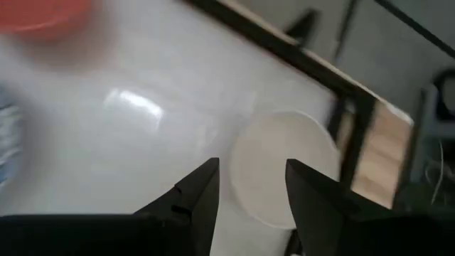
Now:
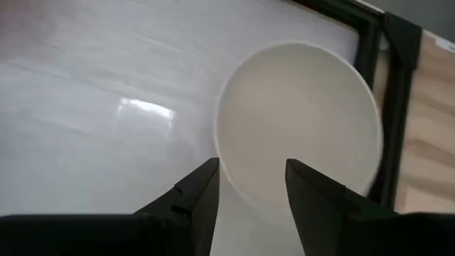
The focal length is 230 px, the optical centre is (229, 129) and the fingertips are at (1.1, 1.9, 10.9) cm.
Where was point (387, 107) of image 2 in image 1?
[348, 152]
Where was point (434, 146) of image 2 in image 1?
[375, 183]
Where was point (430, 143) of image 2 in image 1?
[374, 181]
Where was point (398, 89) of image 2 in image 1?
[357, 140]
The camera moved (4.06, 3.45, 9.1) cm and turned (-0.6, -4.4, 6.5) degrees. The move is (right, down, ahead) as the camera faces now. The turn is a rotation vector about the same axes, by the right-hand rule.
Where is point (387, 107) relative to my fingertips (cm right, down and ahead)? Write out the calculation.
Same point in image 1: (348, 152)
Lens distortion: small
Without the rotation = (348, 152) rotated by (0.6, 4.4, -6.5) degrees = (373, 135)
Parallax in y = 135 − 107 = 28 px
Pixels from centre = 135 − 129 = 6 px
Depth = (focal length × move down − pixels from centre × move ahead) ÷ parallax = (230 × 3.45 − 6 × 9.1) ÷ 28 = (793.5 − 54.6) ÷ 28 = 738.9 ÷ 28 = 26.4 cm
Right of the camera ≈ 18.4 cm
Down from the camera ≈ -2.6 cm
From the fingertips = (right, down, depth) − fingertips = (18.4, -2.6, 26.4) − (1.1, 1.9, 10.9) = (17.3, -4.5, 15.5) cm
Is that point where the fingertips would close? no
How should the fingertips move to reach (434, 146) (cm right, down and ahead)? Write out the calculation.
Same point in image 1: (375, 183)
Lens distortion: small
Without the rotation = (375, 183) rotated by (0.6, 4.4, -6.5) degrees = (406, 165)
Parallax in x = 406 − 434 = -28 px
Pixels from centre = 406 − 229 = 177 px
Depth = (focal length × move right − pixels from centre × move ahead) ÷ parallax = (230 × 4.06 − 177 × 9.1) ÷ (-28) = (933.8 − 1610.7) ÷ (-28) = -676.9 ÷ (-28) = 24.2 cm
Right of the camera ≈ 22.0 cm
Down from the camera ≈ 1.7 cm
From the fingertips = (right, down, depth) − fingertips = (22.0, 1.7, 24.2) − (1.1, 1.9, 10.9) = (20.9, -0.2, 13.3) cm
Is that point where the fingertips would close? no
